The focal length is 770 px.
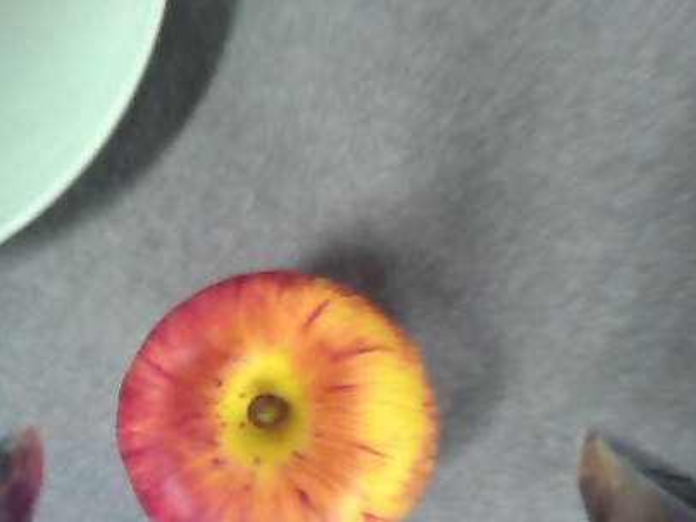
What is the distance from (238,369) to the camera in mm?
162

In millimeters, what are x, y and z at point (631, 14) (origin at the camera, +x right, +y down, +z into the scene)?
(78, -68, 223)

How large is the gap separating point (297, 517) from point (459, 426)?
7.5 centimetres

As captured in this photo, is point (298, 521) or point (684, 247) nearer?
point (298, 521)

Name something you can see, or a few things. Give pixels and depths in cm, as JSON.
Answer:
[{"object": "apple", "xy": [276, 424], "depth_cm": 16.2}]

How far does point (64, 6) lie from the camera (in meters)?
0.24

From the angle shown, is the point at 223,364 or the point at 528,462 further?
the point at 528,462

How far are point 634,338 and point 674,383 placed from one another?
15 millimetres

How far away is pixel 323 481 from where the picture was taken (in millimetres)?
153

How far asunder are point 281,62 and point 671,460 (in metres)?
0.16

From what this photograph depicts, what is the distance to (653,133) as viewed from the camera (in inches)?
8.60

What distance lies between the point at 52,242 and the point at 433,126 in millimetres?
120

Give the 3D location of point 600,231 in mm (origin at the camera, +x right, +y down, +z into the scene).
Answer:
(69, -8, 217)

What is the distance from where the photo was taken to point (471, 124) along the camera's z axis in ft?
0.74

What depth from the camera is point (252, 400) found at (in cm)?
16.1

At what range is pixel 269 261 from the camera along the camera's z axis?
0.23 m

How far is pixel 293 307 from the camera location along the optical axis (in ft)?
0.54

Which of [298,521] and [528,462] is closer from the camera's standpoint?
[298,521]
